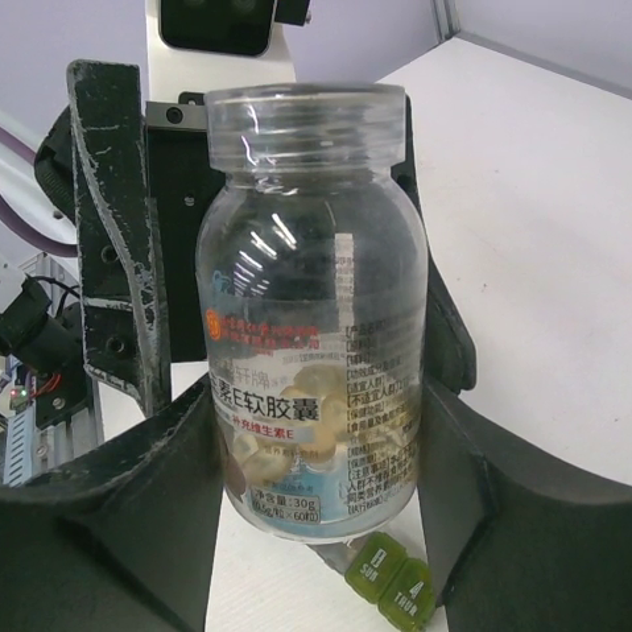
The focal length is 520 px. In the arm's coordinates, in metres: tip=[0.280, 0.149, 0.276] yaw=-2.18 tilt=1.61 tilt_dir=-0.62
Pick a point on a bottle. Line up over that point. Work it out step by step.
Bottle: pixel (313, 255)
Spot straight below the gripper: (323, 379)
Offset right in the picture ≈ 0.019 m
Offset up in the picture ≈ -0.016 m (as if seen from straight overhead; perspective puts the point's pixel above the landing spot)
Picture right, in the arm's axes = (cos(yaw), sin(yaw)) = (cos(-2.18), sin(-2.18)) = (-0.572, -0.820)
Picture up, in the arm's axes = (-sin(yaw), cos(yaw)) = (0.820, -0.572)
Move = offset right · picture right + offset up · picture up = 0.019 · (-0.572, -0.820) + (-0.016) · (0.820, -0.572) = (-0.024, -0.006) m
Target = tip + move = (0.280, 0.149) + (-0.024, -0.006) = (0.256, 0.143) m
Length of the move = √((-0.024)² + (-0.006)²) = 0.025 m
Lined up before the move (within 0.02 m)? 0.025 ≥ 0.02, so no
